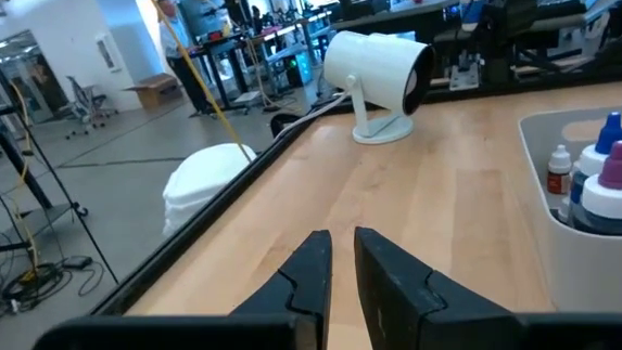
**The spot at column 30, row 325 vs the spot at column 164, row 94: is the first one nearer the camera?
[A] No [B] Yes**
[B] Yes

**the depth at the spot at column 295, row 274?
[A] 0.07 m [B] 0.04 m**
[A] 0.07 m

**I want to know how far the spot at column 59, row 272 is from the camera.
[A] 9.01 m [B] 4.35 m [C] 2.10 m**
[C] 2.10 m

